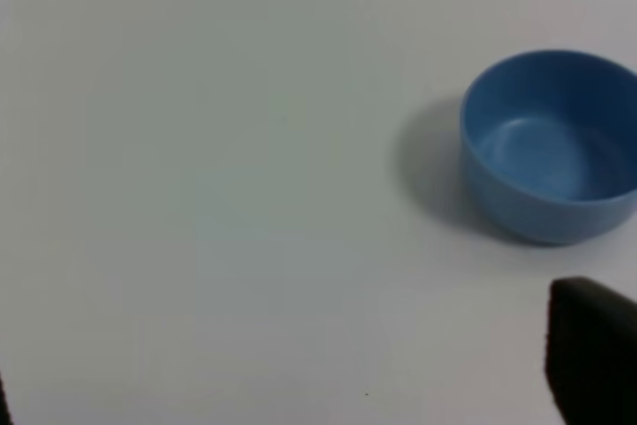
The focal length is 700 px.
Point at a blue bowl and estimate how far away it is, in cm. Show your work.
Location: (551, 148)
Edges: (548, 51), (548, 244)
Span in pixels = 244 - 51 = 193 px
Actual span: about 11.8 cm
Distance from the camera = focal length * actual span / span in pixels = 700 * 11.8 / 193 = 42.8 cm
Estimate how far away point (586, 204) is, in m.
0.360
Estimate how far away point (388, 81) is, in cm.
51.3
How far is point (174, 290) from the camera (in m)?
0.416
